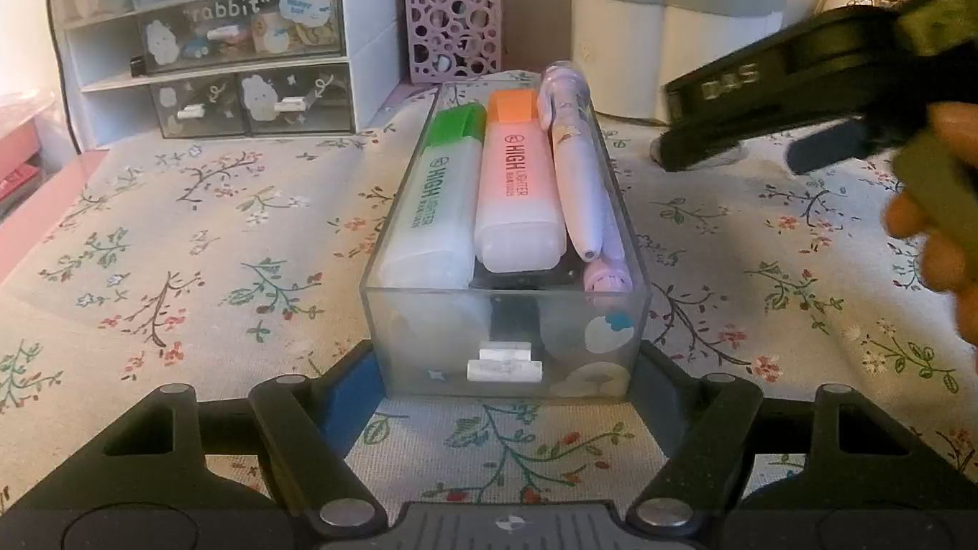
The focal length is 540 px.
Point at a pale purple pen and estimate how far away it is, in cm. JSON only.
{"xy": [574, 168], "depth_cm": 15.4}
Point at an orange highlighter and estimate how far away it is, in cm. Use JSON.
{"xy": [515, 186], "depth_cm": 15.4}
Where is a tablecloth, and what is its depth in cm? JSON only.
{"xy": [152, 262], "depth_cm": 19.8}
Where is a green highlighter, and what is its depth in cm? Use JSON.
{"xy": [431, 205], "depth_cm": 15.3}
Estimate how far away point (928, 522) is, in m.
0.045
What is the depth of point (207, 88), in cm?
28.5
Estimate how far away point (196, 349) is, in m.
0.159
